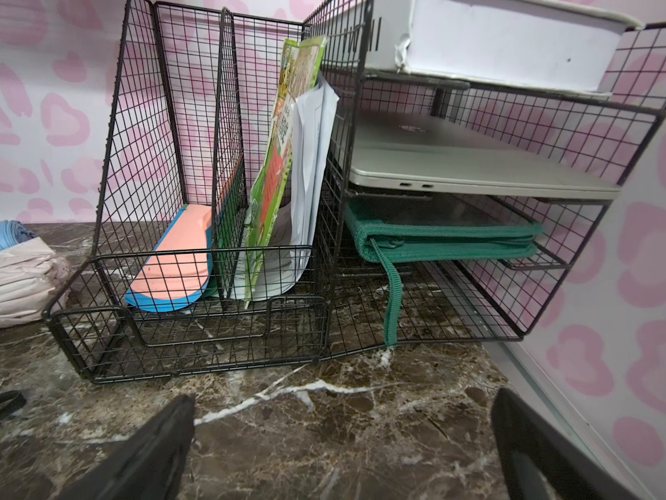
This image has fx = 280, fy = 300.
[request] Estimate the camera's range to the surface at (x=577, y=326). Use centimeters. A rough figure will do. Don't use digits.
[reply] Twenty-seven centimetres
[request] I want to know how far the surface at (x=139, y=30) is from the camera. Use centimeters. A rough figure will do. Don't use digits.
[reply] Thirty-four centimetres
[request] What's the distance to the surface at (x=481, y=356) from the camera position in centimeters? A rough figure will do. Don't use digits.
[reply] Twenty-seven centimetres
[request] Looking at this photo, what's the depth of the surface at (x=327, y=400) in centimeters? A rough figure will do. Don't use digits.
[reply] Twenty-two centimetres
[request] In this picture, how far from the camera is the surface at (x=282, y=318) in centimeters? A rough figure will do. Don't use digits.
[reply] Twenty-nine centimetres
[request] Work out how far the surface at (x=136, y=382) is from the camera's viewpoint. Use centimeters. A rough figure will do. Don't use digits.
[reply] Twenty-two centimetres
[request] If I drew a straight line from the surface at (x=136, y=382) to the surface at (x=282, y=318), how long would it be in centimeters? A rough figure will do. Don't use digits.
[reply] Thirteen centimetres
[request] How far is the surface at (x=182, y=423) from where the picture was taken in centimeters? A rough figure will do. Don't use digits.
[reply] Eight centimetres
